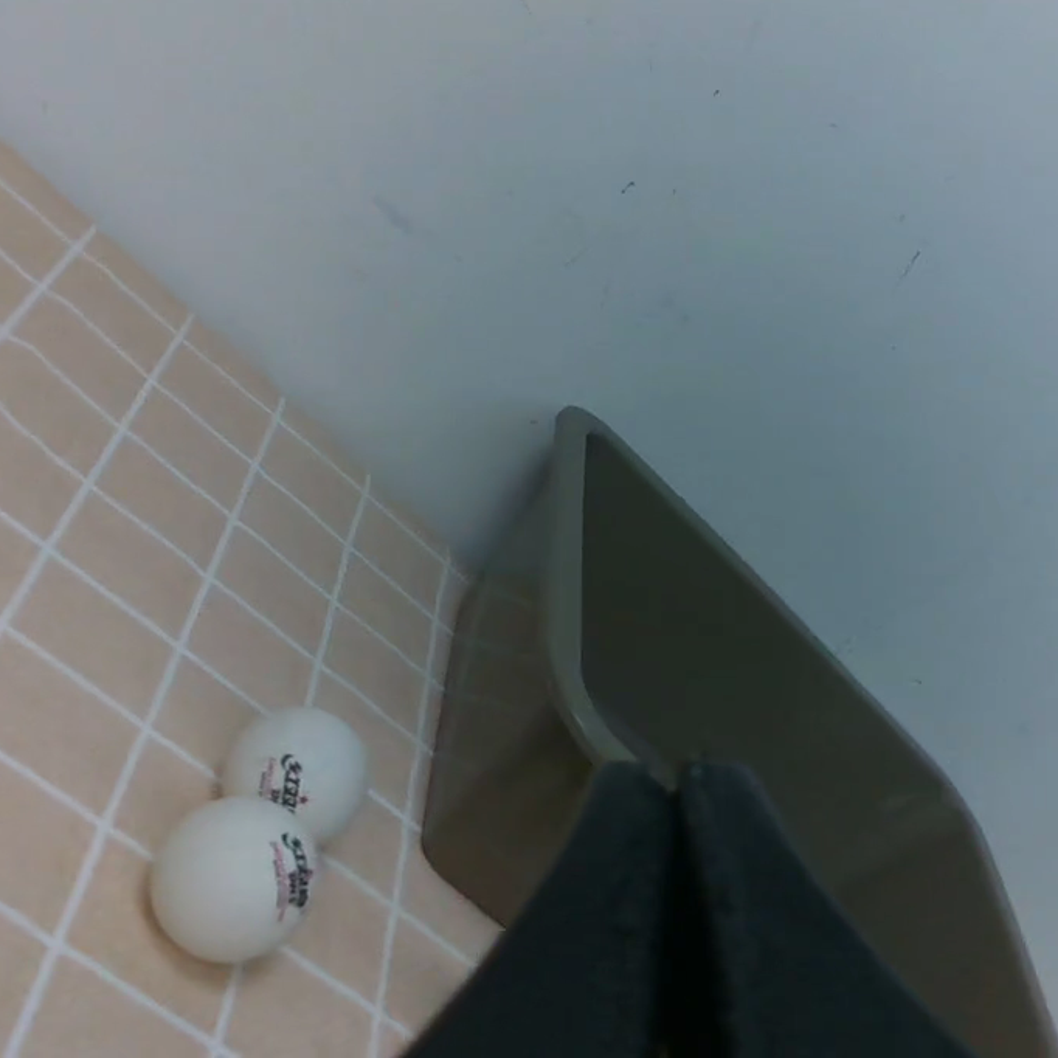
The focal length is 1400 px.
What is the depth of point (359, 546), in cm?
55.2
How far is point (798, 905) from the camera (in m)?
0.090
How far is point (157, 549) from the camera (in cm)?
44.3
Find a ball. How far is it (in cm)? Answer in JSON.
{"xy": [239, 854], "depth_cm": 33.7}
